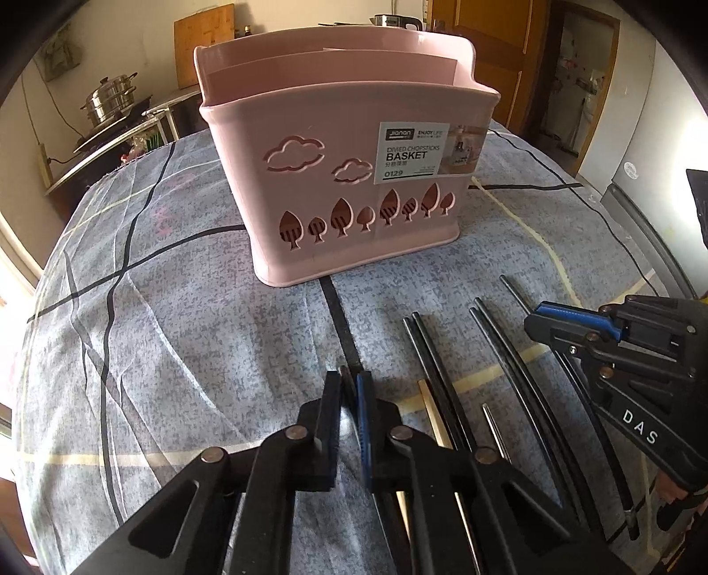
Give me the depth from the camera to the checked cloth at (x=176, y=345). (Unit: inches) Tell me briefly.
5.3 in or so.
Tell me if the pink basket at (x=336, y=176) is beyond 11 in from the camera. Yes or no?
no
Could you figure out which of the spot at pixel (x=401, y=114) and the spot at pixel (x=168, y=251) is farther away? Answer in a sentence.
The farther one is the spot at pixel (x=168, y=251).
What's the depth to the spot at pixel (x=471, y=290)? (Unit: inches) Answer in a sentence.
The depth is 6.1 in.
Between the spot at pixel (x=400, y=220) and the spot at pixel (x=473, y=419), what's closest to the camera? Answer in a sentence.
It's the spot at pixel (x=473, y=419).
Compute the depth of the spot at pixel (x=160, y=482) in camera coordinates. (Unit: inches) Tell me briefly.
3.6 in or so.
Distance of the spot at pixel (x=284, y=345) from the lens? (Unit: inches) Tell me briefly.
5.4 in, roughly.
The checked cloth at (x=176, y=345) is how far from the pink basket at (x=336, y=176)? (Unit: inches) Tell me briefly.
5.0 in or so.
